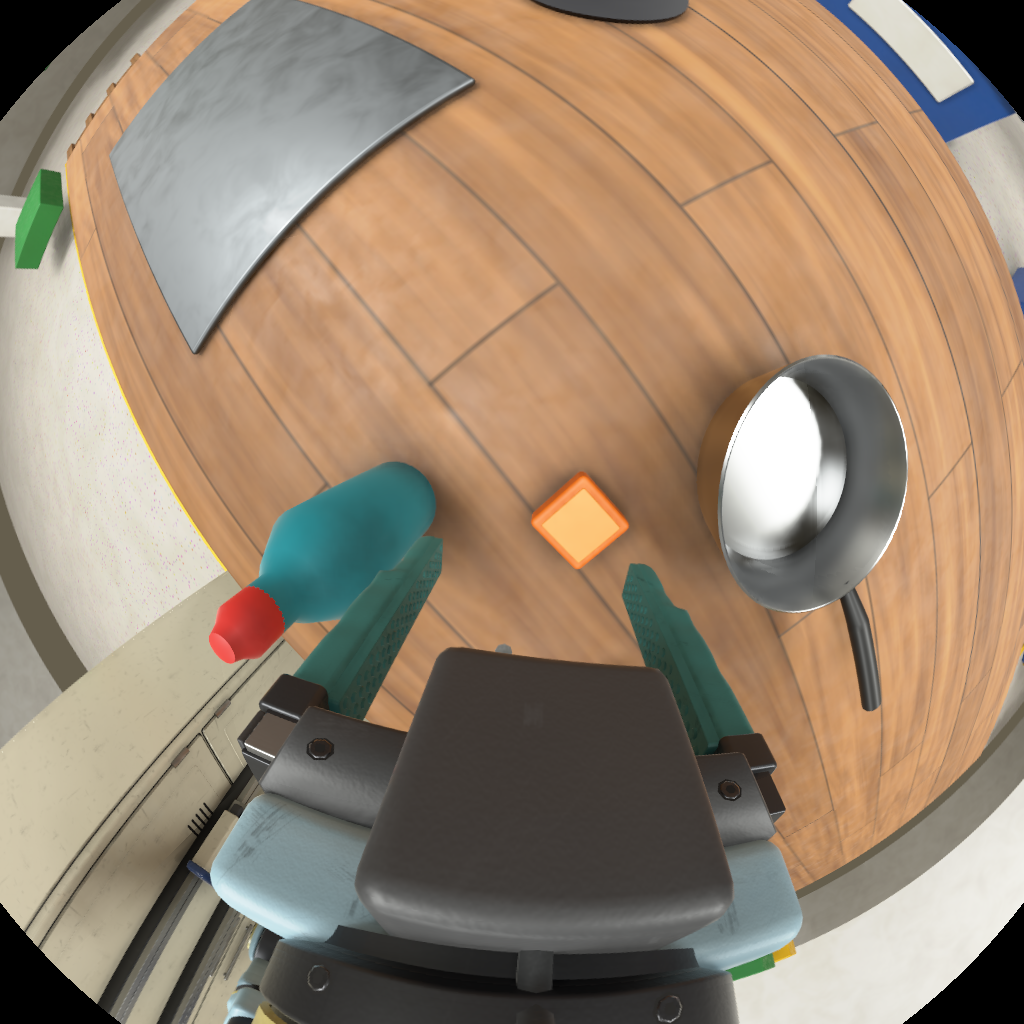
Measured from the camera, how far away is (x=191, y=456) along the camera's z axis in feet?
1.004

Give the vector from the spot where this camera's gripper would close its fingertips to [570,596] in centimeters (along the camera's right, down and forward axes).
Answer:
(3.8, 4.5, 14.3)

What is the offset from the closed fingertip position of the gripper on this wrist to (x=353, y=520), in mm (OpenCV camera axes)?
(-89, -20, 16)

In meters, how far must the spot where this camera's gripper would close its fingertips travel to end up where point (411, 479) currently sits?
0.138

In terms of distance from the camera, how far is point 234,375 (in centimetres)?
27.7

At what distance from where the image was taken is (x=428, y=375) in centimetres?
26.7

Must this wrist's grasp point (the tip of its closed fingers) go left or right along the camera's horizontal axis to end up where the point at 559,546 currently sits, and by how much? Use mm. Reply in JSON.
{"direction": "right", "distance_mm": 24}

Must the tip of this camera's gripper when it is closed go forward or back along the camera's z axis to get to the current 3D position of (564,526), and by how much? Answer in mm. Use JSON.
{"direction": "forward", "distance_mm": 99}

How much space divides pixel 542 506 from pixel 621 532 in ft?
0.196

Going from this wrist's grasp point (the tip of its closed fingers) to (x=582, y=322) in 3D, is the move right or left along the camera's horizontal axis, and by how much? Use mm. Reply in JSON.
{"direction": "right", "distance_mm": 39}

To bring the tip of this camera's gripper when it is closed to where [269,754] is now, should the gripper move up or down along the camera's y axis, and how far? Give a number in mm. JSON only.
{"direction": "down", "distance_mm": 20}

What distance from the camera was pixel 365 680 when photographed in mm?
86

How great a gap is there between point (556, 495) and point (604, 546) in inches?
1.98

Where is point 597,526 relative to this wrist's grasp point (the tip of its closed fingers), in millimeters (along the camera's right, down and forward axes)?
(49, -14, 97)

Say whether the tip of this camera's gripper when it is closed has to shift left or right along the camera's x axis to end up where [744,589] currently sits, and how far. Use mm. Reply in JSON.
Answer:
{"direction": "right", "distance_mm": 142}

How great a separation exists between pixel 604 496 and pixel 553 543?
4.9 centimetres

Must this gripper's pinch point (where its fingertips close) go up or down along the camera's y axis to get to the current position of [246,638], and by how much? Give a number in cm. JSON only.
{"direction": "down", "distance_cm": 2.3}

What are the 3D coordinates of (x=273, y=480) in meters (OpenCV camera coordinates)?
(-0.215, -0.028, 0.304)

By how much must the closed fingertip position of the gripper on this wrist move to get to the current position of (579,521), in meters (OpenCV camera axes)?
(0.036, -0.018, 0.097)

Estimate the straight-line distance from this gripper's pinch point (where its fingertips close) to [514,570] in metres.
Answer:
0.142
